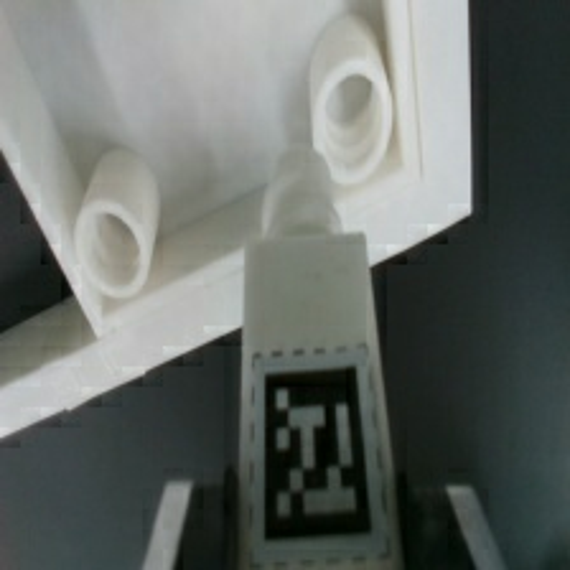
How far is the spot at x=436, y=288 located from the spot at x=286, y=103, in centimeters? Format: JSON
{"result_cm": 11.5}
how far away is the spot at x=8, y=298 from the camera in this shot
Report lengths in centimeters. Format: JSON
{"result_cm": 23.0}
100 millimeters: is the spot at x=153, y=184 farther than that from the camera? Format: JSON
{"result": true}
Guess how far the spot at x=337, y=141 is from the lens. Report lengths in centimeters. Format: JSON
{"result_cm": 18.3}
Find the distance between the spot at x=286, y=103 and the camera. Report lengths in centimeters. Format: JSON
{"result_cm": 18.9}
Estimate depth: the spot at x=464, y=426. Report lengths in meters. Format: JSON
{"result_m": 0.291}
